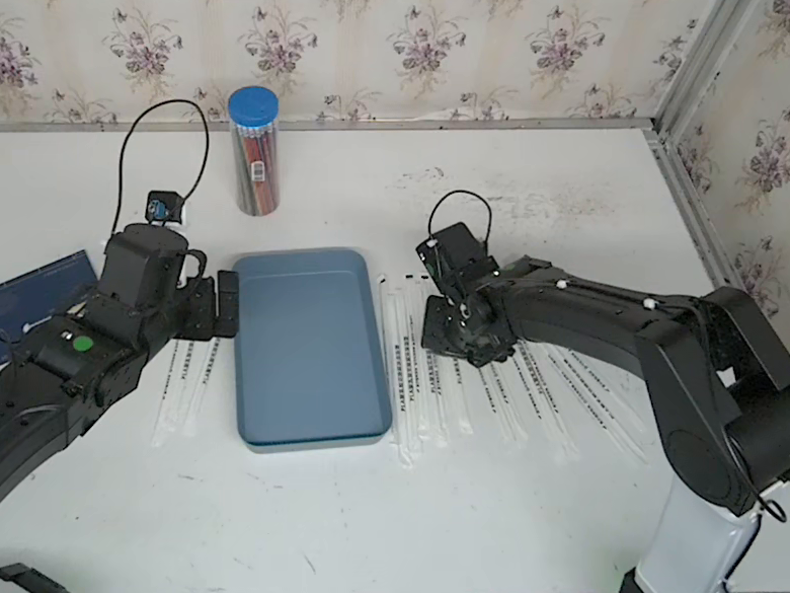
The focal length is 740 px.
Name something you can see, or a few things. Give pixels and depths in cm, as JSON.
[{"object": "pencil tube with blue lid", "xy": [254, 110], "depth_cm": 97.8}]
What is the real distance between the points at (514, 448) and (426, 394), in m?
0.118
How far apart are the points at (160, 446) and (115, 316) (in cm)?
35.0
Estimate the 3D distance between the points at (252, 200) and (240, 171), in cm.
5.7
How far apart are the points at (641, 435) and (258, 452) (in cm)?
47.0
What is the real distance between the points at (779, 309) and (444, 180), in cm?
49.5
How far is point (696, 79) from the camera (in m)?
1.192
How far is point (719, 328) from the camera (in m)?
0.550
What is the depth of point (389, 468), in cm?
87.6
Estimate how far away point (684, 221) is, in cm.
113.3
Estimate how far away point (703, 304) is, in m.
0.536
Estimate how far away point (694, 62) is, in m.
1.173
